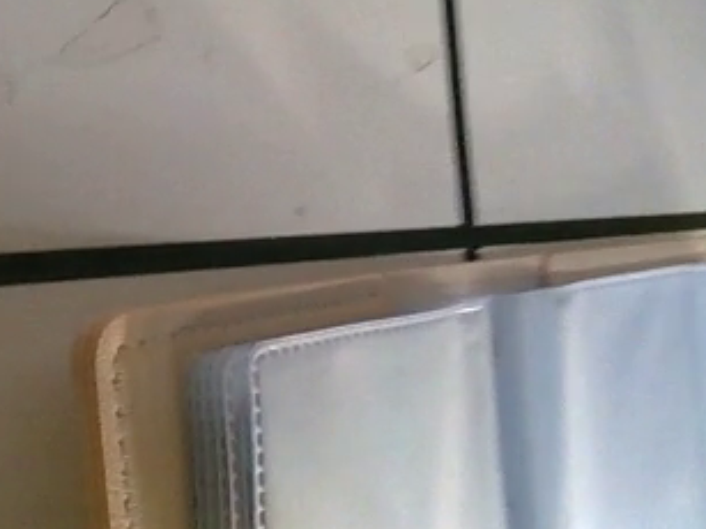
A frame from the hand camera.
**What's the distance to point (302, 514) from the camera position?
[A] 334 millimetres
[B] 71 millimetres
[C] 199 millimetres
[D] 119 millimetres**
[D] 119 millimetres

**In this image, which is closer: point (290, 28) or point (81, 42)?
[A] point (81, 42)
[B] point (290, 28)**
[A] point (81, 42)

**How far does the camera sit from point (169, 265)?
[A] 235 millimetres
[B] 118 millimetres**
[B] 118 millimetres

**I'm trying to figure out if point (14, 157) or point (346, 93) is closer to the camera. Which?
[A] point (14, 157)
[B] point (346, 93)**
[A] point (14, 157)

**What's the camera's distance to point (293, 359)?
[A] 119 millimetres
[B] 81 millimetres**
[A] 119 millimetres

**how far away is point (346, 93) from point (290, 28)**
13 millimetres

